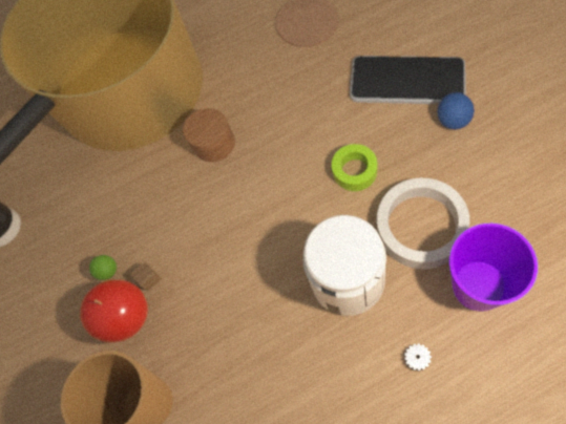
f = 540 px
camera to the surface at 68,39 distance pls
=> 74.3 cm.
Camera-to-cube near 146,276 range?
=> 60.0 cm or so.
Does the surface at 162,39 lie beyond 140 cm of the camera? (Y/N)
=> N
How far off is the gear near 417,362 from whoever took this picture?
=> I'd say 52.2 cm.
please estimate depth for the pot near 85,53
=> 77.0 cm from the camera.
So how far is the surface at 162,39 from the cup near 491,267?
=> I'd say 52.5 cm.
